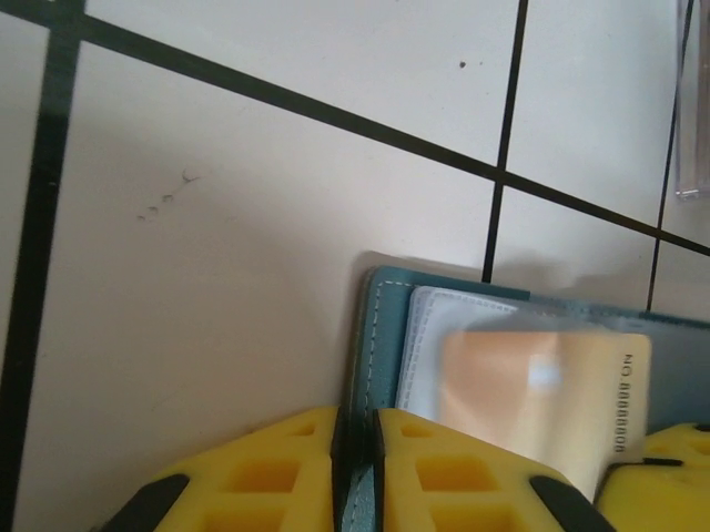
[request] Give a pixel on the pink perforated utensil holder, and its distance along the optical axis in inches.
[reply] No pink perforated utensil holder in this image.
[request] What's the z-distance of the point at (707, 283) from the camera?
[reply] 8.1 inches.
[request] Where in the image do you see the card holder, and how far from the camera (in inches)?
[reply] (372, 333), 3.7 inches
